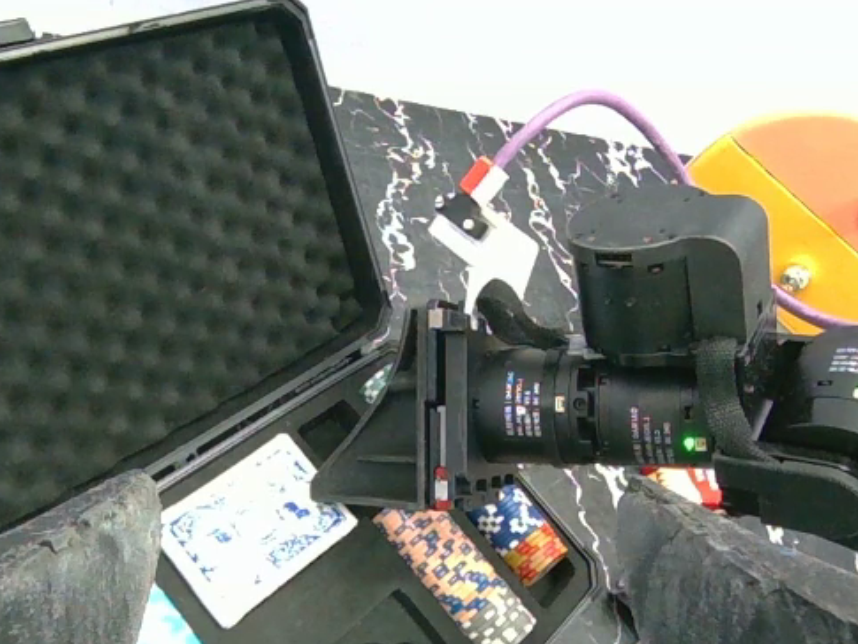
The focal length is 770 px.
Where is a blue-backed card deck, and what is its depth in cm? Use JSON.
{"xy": [248, 529], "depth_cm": 39.8}
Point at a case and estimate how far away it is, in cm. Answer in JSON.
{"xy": [23, 278], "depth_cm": 36.6}
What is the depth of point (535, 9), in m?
0.679
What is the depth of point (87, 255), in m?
0.386
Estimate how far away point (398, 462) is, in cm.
37.1
